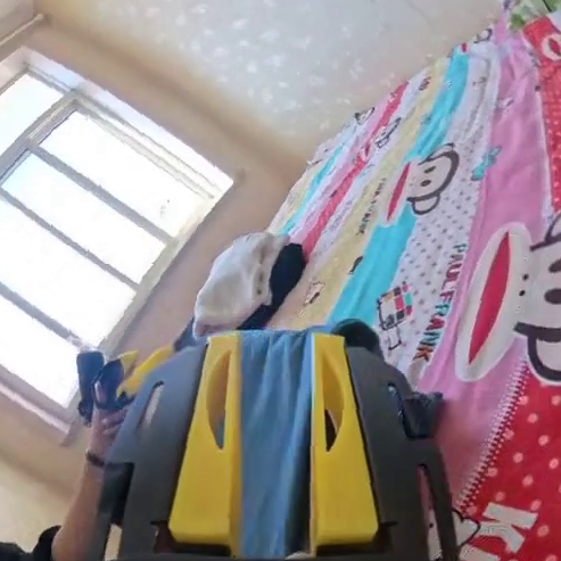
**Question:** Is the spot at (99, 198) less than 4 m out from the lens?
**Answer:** yep

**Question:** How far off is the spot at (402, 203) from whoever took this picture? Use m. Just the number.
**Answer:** 0.61

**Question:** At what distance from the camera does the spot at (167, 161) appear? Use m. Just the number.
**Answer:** 2.16

